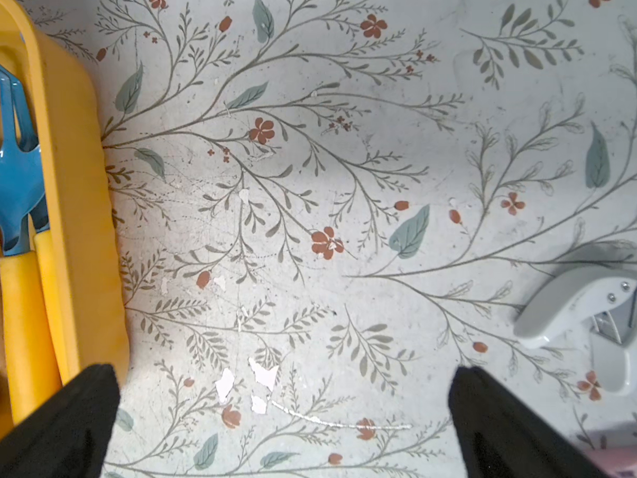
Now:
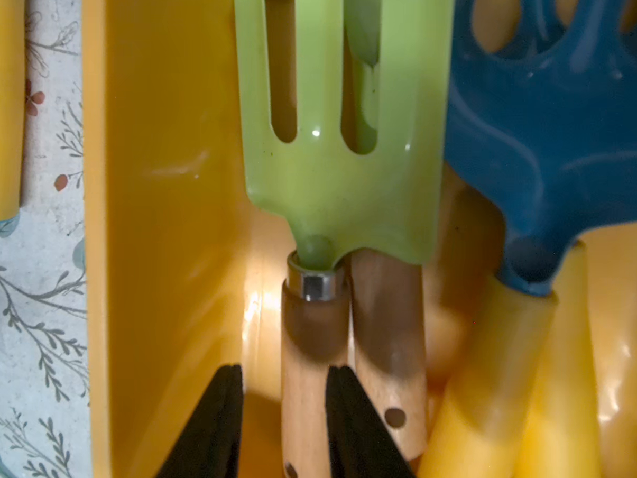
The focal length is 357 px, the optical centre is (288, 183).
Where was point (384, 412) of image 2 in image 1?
out of view
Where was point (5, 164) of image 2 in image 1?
out of view
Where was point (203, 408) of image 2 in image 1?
on the gripper
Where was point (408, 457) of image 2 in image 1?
out of view
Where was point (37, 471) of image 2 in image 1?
out of view
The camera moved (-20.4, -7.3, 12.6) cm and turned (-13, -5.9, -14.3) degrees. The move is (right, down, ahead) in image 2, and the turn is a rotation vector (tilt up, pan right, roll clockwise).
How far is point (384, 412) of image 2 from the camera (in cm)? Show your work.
Match in image 1: out of view, so can't triangulate
Depth ≈ 11.5 cm
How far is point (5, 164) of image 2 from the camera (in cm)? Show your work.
Match in image 1: out of view, so can't triangulate
Depth ≈ 15.2 cm
